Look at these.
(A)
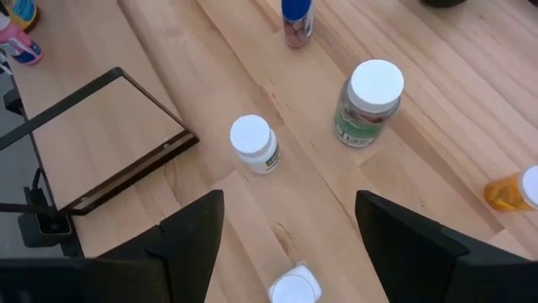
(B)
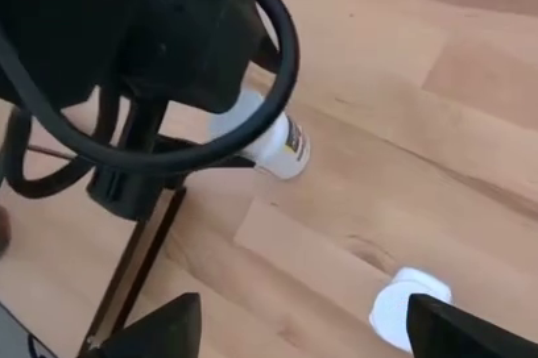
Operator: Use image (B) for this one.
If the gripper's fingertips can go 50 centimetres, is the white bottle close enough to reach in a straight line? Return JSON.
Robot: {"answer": true}
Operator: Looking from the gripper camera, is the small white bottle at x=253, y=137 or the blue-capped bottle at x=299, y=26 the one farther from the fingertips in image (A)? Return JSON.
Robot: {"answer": "blue-capped bottle"}
